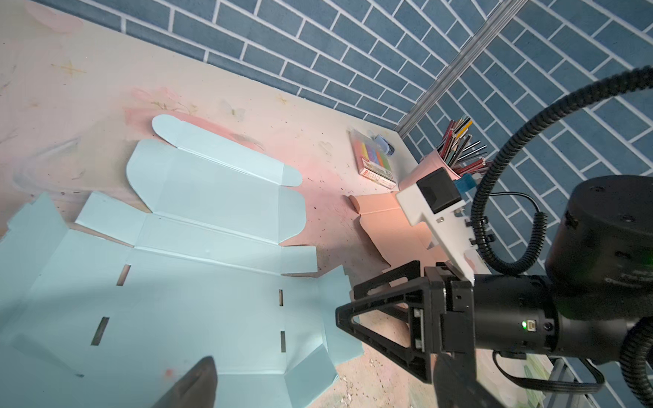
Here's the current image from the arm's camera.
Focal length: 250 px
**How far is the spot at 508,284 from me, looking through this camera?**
19.4 centimeters

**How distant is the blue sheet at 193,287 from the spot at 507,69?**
86.7 centimeters

